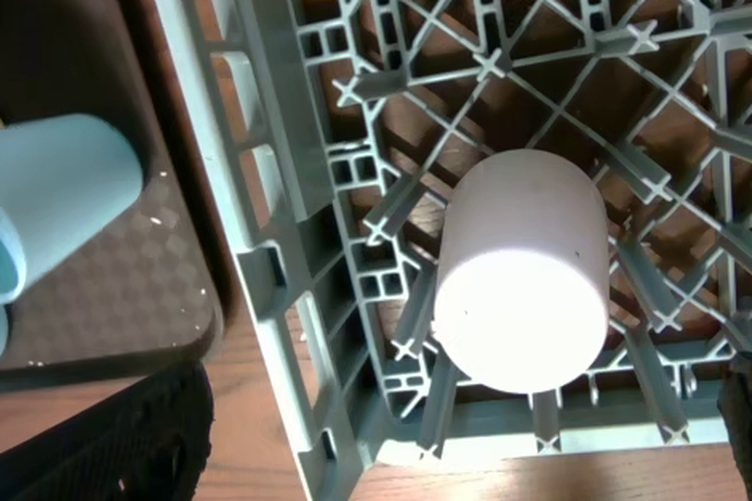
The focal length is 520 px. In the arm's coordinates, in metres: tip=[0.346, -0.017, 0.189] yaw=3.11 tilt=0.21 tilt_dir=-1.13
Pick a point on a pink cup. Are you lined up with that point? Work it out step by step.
Pink cup: at (520, 271)
Going straight down, the gripper lands at: (478, 266)
Gap right in the image ≈ 0.013 m
Gap up in the image ≈ -0.001 m
Image right, in the arm's axes = (cos(yaw), sin(yaw)) = (cos(3.11), sin(3.11)) = (-1.000, 0.032)
Image up, in the arm's axes = (-sin(yaw), cos(yaw)) = (-0.032, -1.000)
Move = gap right × image right + gap up × image up = 0.013 × (-1.000, 0.032) + (-0.001) × (-0.032, -1.000) = (-0.013, 0.001) m
Target = tip + move = (0.346, -0.017) + (-0.013, 0.001) = (0.333, -0.016) m
Length of the move = √((-0.013)² + 0.001²) = 0.013 m
Lined up (within 0.02 m)? 0.013 < 0.02, so yes
